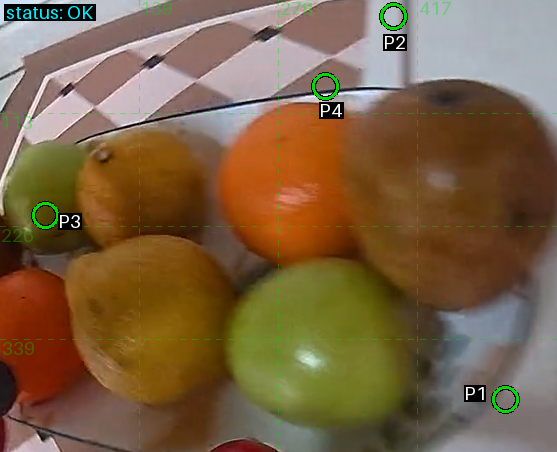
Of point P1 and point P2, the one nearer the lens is point P1.
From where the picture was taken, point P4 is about 10.4 inches away.
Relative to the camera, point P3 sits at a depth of 9.2 inches.
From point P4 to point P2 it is 2.4 inches.
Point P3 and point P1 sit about 8.4 inches from each other.
